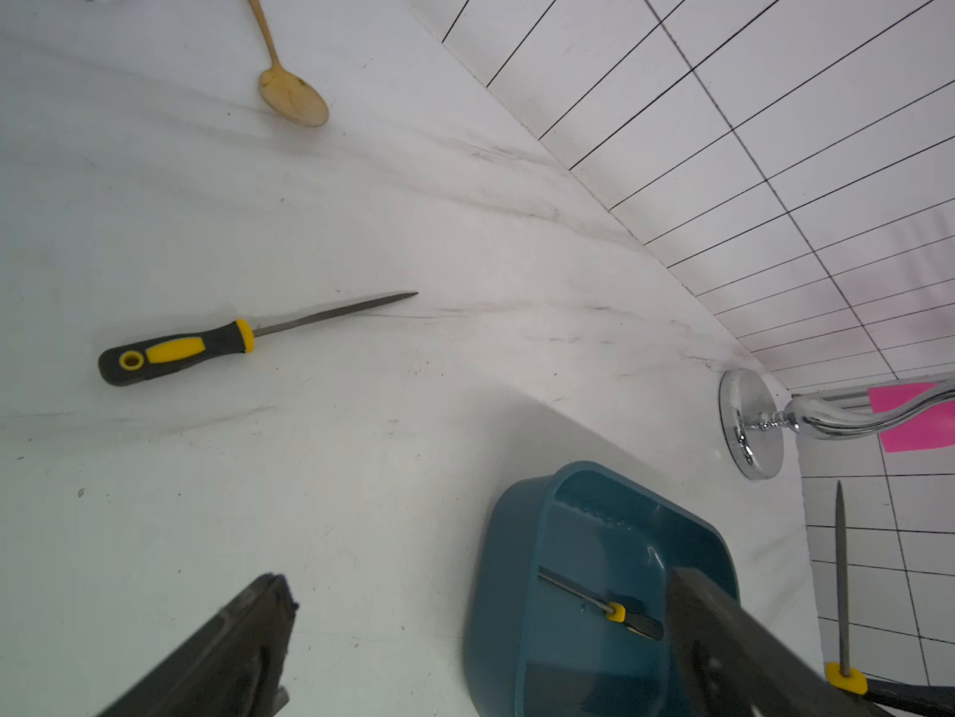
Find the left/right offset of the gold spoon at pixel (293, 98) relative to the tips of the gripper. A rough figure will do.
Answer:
left: 11 cm
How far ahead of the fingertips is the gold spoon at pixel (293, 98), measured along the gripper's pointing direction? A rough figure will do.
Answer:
24 cm
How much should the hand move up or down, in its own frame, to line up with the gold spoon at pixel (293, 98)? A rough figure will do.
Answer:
up: 11 cm
